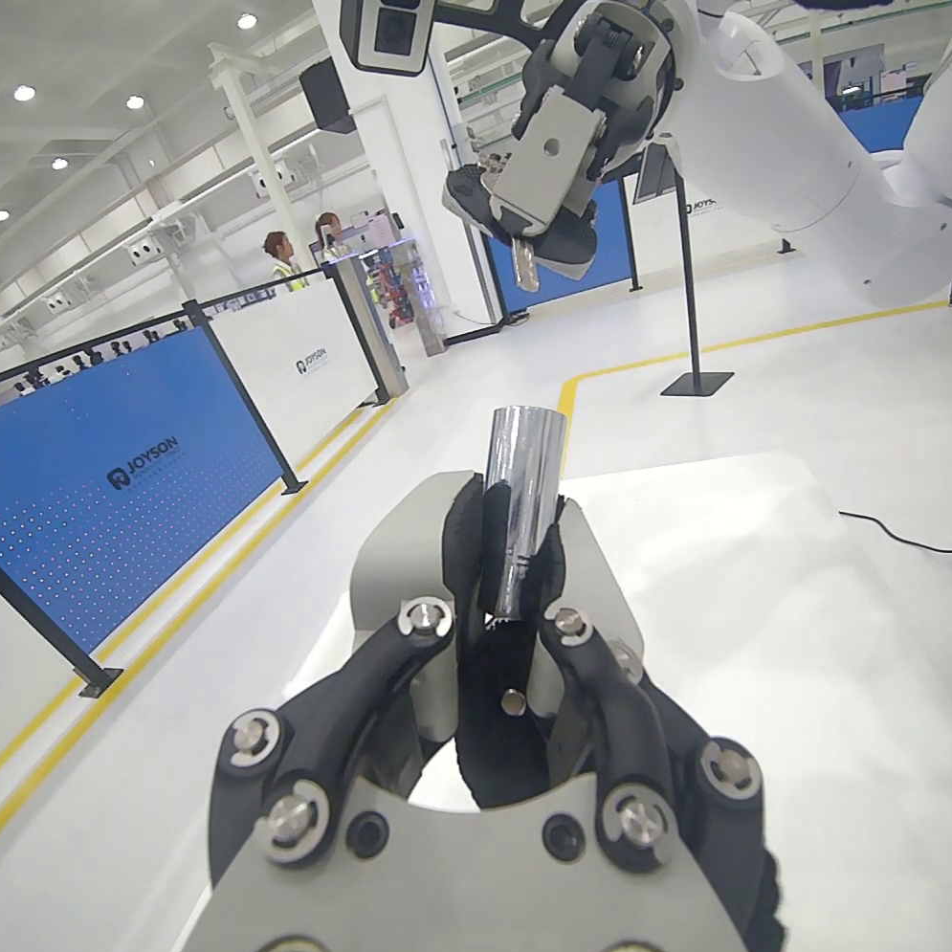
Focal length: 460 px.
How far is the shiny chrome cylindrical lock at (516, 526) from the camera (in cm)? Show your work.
Actual size ≈ 5.2 cm
Edge pixels: (505, 618), (532, 407)
Size in pixels = √((532 - 505)² + (618 - 407)²) = 213 px
Distance from the camera = focal length × actual size / size in pixels = 460 × 5.2 / 213 = 11.2 cm
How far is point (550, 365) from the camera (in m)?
3.456
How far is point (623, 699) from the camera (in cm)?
7.5
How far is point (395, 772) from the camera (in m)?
0.081
